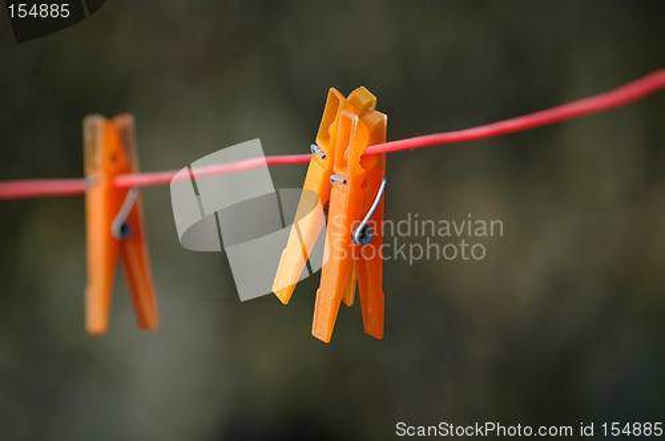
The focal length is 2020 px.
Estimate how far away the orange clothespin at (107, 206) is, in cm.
66.3
